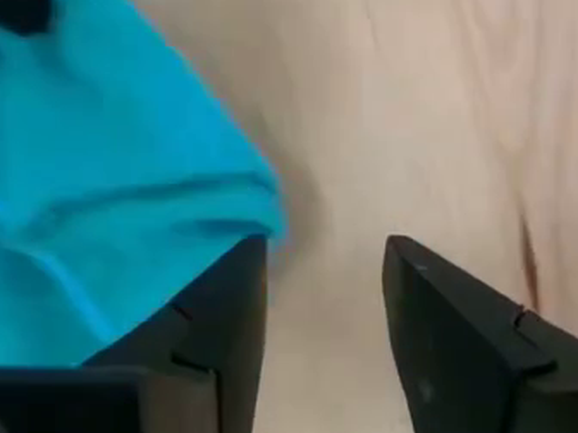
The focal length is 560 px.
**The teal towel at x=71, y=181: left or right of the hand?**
left

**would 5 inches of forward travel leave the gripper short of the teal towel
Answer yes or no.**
no

